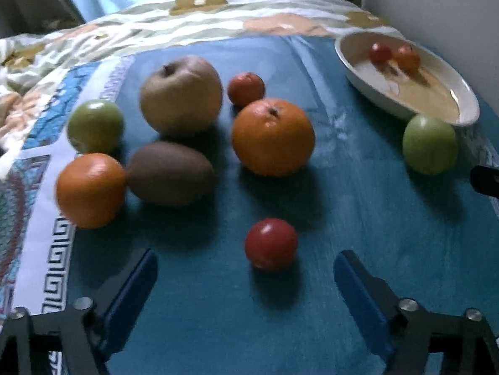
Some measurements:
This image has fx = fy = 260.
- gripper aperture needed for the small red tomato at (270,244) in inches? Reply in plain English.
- Something like 1.2 in.
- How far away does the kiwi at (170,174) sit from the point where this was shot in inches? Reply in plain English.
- That's 6.4 in.
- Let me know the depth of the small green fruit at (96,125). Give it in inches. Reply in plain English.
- I'd say 7.2 in.
